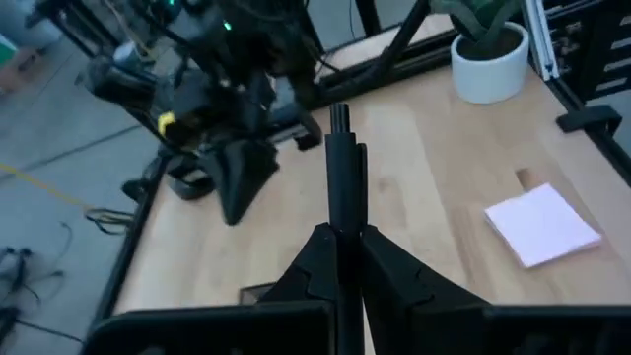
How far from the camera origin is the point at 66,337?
1.699 metres

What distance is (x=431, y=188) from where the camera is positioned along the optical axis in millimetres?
417

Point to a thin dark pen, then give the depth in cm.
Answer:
[340, 168], 10.1 cm

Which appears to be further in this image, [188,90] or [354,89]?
[354,89]

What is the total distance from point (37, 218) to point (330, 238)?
3.404 meters

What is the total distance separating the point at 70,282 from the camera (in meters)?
1.952

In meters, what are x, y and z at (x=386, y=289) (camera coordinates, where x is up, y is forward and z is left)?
(-0.024, 0.071, -0.015)

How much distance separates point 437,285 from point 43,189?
3755 mm

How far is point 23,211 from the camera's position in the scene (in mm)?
2771

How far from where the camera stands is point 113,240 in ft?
6.616

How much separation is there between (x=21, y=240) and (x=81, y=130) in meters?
1.281

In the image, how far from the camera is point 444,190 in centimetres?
40.8

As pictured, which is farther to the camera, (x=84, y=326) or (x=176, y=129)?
(x=84, y=326)

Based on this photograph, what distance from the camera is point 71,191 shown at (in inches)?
103.31

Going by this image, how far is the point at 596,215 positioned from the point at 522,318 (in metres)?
0.393

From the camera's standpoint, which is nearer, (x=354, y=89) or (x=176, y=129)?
(x=176, y=129)

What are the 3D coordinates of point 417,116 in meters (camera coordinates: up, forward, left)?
(0.100, 0.497, -0.155)

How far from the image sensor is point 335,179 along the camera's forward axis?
0.332 feet
